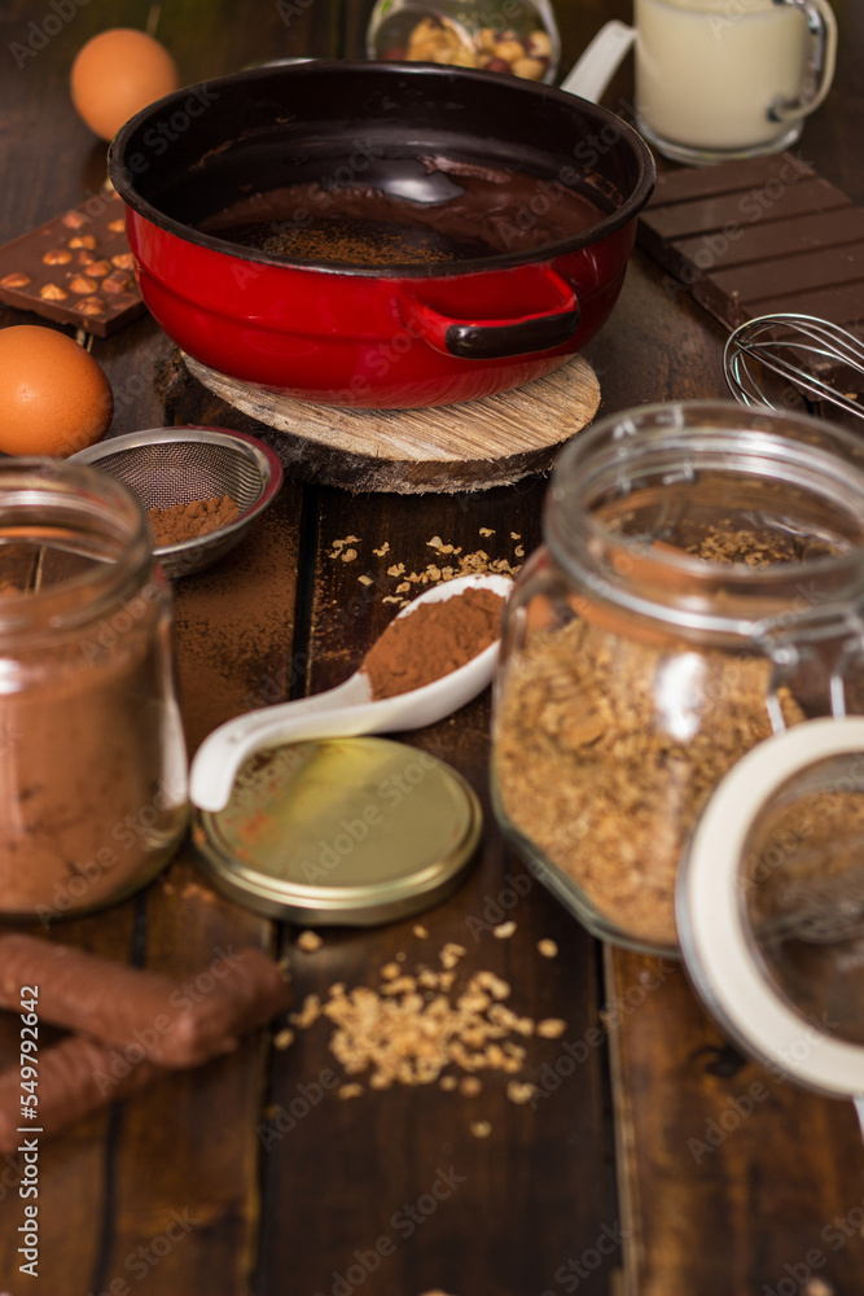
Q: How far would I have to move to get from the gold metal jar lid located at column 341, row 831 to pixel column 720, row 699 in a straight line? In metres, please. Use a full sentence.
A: distance from the gold metal jar lid located at column 341, row 831 to pixel column 720, row 699 is roughly 0.113 metres
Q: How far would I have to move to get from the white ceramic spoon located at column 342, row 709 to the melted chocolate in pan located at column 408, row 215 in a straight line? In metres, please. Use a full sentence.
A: distance from the white ceramic spoon located at column 342, row 709 to the melted chocolate in pan located at column 408, row 215 is roughly 0.252 metres
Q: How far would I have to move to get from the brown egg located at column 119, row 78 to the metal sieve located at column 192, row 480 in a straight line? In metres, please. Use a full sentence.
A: distance from the brown egg located at column 119, row 78 to the metal sieve located at column 192, row 480 is roughly 0.288 metres
